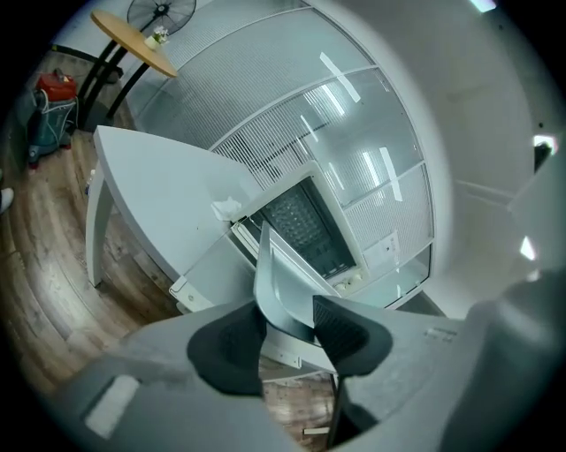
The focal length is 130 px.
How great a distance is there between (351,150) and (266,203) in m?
1.046

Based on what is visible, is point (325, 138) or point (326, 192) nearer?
point (326, 192)

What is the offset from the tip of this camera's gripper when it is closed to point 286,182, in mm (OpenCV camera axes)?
(-7, -159, 184)

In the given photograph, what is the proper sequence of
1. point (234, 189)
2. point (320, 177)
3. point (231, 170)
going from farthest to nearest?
1. point (231, 170)
2. point (234, 189)
3. point (320, 177)

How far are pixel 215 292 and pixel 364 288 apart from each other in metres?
1.805

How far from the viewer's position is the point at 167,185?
202mm

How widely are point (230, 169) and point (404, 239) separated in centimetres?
179.2

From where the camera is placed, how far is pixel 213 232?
270mm

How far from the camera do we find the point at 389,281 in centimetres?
146.5

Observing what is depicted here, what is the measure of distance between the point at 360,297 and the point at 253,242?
184.0 centimetres

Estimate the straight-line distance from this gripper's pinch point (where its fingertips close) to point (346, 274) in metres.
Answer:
0.349

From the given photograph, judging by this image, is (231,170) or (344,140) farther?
(344,140)

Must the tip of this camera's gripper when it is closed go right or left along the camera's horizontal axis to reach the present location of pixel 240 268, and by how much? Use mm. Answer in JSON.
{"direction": "left", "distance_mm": 111}

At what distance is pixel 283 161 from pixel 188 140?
884 mm

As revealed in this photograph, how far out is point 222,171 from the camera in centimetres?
49.0

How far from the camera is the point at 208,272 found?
7.96 inches

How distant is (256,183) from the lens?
956 mm

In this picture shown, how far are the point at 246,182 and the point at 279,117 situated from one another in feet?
2.111

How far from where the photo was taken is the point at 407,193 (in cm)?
105.2

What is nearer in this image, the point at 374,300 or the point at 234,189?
the point at 234,189

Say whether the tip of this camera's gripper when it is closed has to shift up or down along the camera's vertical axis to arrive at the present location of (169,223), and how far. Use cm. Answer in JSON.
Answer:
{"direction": "up", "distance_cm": 6.1}

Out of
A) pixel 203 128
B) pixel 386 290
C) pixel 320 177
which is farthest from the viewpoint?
pixel 386 290

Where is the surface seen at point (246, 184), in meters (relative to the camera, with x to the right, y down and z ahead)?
(-0.226, -0.251, 0.712)

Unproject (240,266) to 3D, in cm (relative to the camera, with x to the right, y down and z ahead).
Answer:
(-10.6, 8.7, 28.8)

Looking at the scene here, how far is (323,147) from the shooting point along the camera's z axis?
952mm

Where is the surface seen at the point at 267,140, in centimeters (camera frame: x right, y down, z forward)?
(-15.0, -69.7, 93.8)

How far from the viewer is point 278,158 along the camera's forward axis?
0.989m
